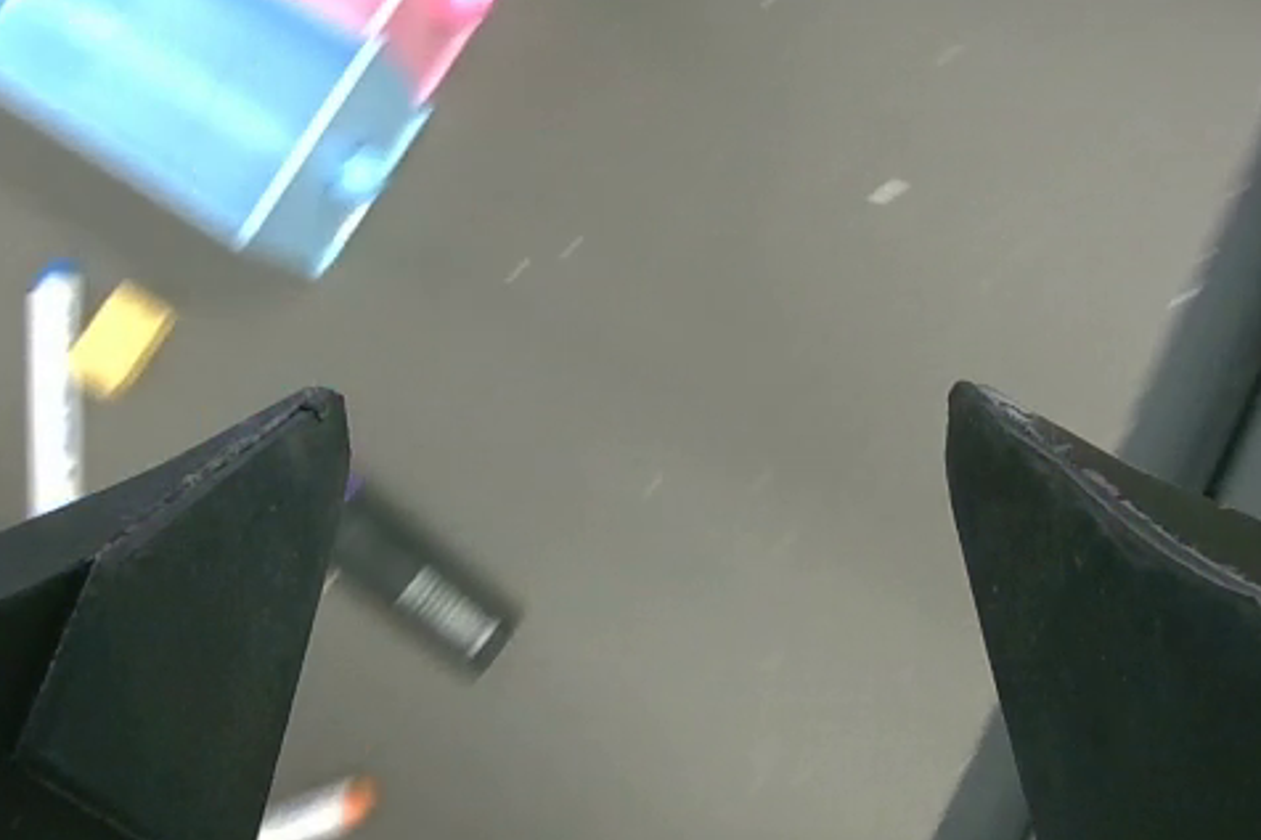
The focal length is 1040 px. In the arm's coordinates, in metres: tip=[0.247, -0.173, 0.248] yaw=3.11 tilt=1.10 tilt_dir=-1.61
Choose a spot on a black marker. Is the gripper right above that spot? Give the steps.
Black marker: at (422, 592)
Spot straight below the gripper: (644, 476)
Offset right in the image: about -0.076 m
Offset up in the image: about -0.039 m
Image right, in the arm's axes = (cos(yaw), sin(yaw)) = (cos(3.11), sin(3.11)) = (-1.000, 0.032)
Image up, in the arm's axes = (-sin(yaw), cos(yaw)) = (-0.032, -1.000)
Move = offset right * image right + offset up * image up = -0.076 * (-1.000, 0.032) + (-0.039) * (-0.032, -1.000) = (0.077, 0.037) m
Target = tip + move = (0.247, -0.173) + (0.077, 0.037) = (0.324, -0.136) m
Distance to move = sqrt(0.077^2 + 0.037^2) = 0.085 m
Lined up (within 0.02 m)? 0.085 >= 0.02, so no
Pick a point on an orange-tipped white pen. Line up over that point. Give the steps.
Orange-tipped white pen: at (316, 814)
Spot straight below the gripper: (644, 476)
Offset right in the image: about -0.111 m
Offset up in the image: about -0.112 m
Image right, in the arm's axes = (cos(yaw), sin(yaw)) = (cos(3.11), sin(3.11)) = (-1.000, 0.032)
Image up, in the arm's axes = (-sin(yaw), cos(yaw)) = (-0.032, -1.000)
Move = offset right * image right + offset up * image up = -0.111 * (-1.000, 0.032) + (-0.112) * (-0.032, -1.000) = (0.115, 0.108) m
Target = tip + move = (0.247, -0.173) + (0.115, 0.108) = (0.362, -0.065) m
Distance to move = sqrt(0.115^2 + 0.108^2) = 0.158 m
Lined up already (within 0.02 m)? 0.158 >= 0.02, so no
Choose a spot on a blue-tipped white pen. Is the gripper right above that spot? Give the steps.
Blue-tipped white pen: at (51, 398)
Spot straight below the gripper: (644, 476)
Offset right in the image: about -0.212 m
Offset up in the image: about 0.027 m
Image right, in the arm's axes = (cos(yaw), sin(yaw)) = (cos(3.11), sin(3.11)) = (-1.000, 0.032)
Image up, in the arm's axes = (-sin(yaw), cos(yaw)) = (-0.032, -1.000)
Move = offset right * image right + offset up * image up = -0.212 * (-1.000, 0.032) + 0.027 * (-0.032, -1.000) = (0.211, -0.034) m
Target = tip + move = (0.247, -0.173) + (0.211, -0.034) = (0.458, -0.207) m
Distance to move = sqrt(0.211^2 + (-0.034)^2) = 0.214 m
Lined up (within 0.02 m)? 0.214 >= 0.02, so no
